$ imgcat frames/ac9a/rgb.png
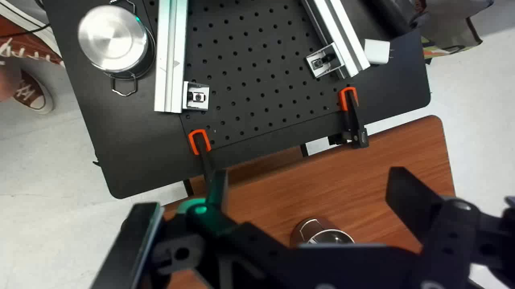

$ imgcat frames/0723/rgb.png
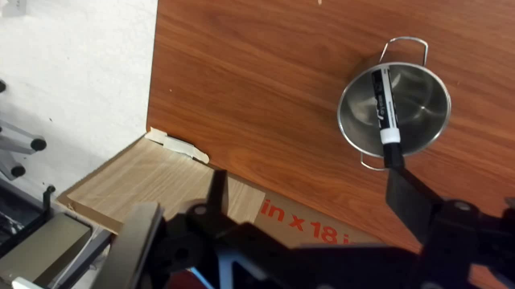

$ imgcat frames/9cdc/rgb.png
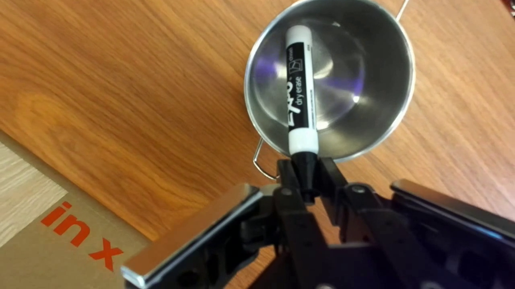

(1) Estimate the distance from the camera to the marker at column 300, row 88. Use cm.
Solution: 18.1 centimetres.
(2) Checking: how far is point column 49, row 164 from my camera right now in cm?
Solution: 25.5 centimetres.
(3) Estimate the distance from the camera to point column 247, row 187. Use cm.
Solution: 13.0 centimetres.
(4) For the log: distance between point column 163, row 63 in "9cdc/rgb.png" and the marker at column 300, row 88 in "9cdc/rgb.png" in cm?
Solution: 11.7 centimetres.
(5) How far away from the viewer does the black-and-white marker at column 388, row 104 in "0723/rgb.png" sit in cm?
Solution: 29.5 centimetres.
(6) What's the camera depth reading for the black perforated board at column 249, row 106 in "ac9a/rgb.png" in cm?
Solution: 49.9 centimetres.
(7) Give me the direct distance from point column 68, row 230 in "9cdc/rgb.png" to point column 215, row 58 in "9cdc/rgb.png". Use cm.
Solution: 17.6 centimetres.
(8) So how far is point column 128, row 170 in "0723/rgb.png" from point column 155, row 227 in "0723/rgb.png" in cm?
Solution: 36.6 centimetres.
